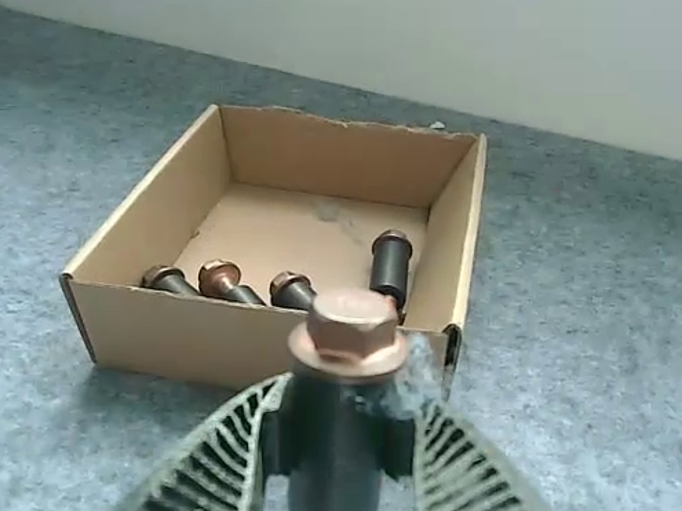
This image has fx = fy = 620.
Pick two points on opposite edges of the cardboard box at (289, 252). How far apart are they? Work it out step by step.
True size ≈ 15.3 cm
Endpoints: (101, 227), (469, 277)
Size in the image = √((469 − 101)² + (277 − 227)²) = 371 px
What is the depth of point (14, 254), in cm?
32.2
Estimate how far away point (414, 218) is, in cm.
35.3
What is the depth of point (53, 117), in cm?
43.9
